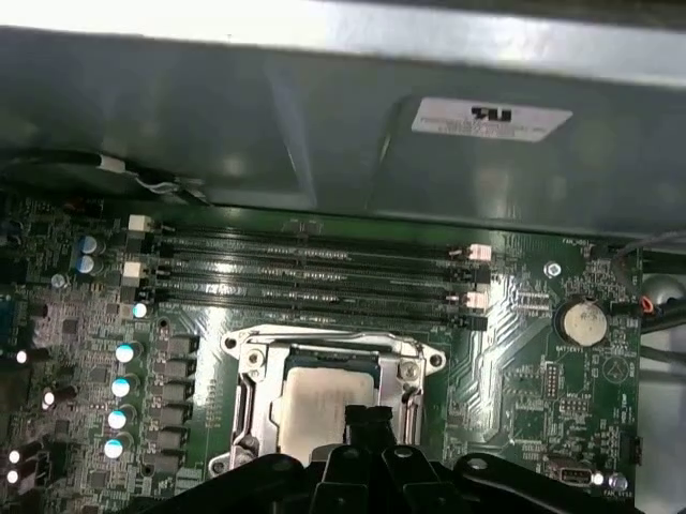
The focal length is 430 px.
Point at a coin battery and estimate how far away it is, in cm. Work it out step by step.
Pixel: (581, 319)
Endpoints: (553, 321), (607, 321)
Size in pixels = 607 - 553 = 54 px
Actual size ~ 2.3 cm
Distance = focal length * actual size / size in pixels = 430 * 2.3 / 54 = 18.3 cm
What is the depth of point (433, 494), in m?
0.091
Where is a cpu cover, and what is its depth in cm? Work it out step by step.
Pixel: (333, 345)
Endpoints: (235, 401), (445, 367)
Size in pixels = sqrt((445 - 235)**2 + (401 - 367)**2) = 213 px
Actual size ~ 9.5 cm
Distance = focal length * actual size / size in pixels = 430 * 9.5 / 213 = 19.2 cm
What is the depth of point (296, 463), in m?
0.113
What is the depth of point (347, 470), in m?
0.104
